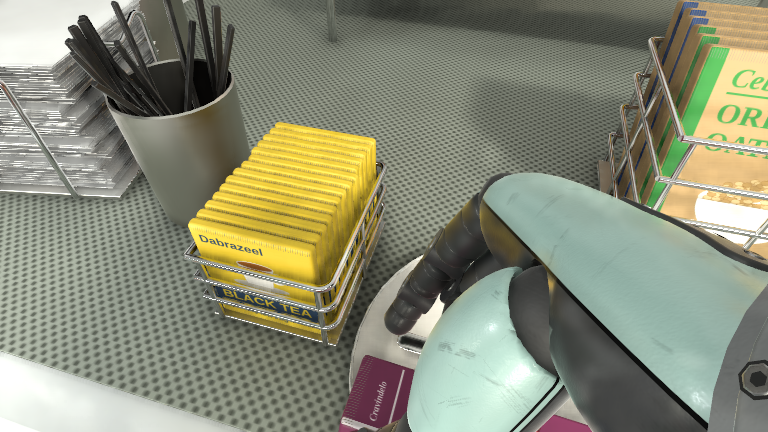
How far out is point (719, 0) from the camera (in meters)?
0.611

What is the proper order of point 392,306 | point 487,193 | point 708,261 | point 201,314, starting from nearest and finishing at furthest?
point 708,261, point 487,193, point 392,306, point 201,314

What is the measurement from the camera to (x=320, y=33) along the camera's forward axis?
1.733 feet

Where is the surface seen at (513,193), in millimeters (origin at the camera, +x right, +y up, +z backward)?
(33, 6, -114)

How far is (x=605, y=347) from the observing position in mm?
65

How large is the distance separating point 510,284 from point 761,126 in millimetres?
222

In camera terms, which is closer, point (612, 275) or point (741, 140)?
point (612, 275)

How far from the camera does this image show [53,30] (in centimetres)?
29.8

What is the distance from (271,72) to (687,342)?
462 millimetres

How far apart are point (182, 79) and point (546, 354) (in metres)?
0.291

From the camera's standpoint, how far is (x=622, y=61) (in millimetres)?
480

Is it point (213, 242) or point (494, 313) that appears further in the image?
point (213, 242)

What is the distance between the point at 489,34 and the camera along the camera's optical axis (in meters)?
0.528

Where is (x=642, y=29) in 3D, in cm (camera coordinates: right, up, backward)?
(31.5, 22.7, -54.0)

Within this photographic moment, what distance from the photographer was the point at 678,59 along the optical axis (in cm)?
25.4

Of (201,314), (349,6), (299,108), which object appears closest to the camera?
(201,314)

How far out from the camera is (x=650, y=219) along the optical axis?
8.2 centimetres

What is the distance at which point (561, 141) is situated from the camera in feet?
1.229

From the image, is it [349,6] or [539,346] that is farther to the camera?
[349,6]

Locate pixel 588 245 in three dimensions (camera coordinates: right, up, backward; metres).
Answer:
(0.036, -0.005, -0.079)

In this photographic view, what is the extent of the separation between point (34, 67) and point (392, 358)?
0.270 metres

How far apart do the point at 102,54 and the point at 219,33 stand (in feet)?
0.205

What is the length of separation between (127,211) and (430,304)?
240 mm
